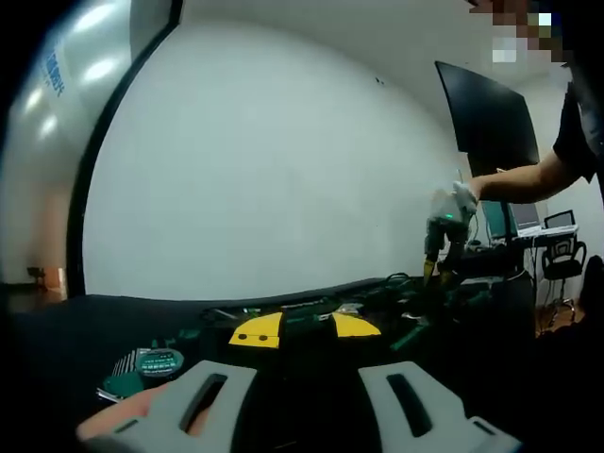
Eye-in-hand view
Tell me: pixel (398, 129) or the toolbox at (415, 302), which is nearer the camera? The toolbox at (415, 302).
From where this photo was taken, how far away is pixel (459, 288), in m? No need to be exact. ~0.30 metres.
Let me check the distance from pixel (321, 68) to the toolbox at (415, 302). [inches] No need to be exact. ~53 inches.
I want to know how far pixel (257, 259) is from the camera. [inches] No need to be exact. ~26 inches.
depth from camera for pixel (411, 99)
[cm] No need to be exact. ~155 centimetres.
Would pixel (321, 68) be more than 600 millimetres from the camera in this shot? Yes.
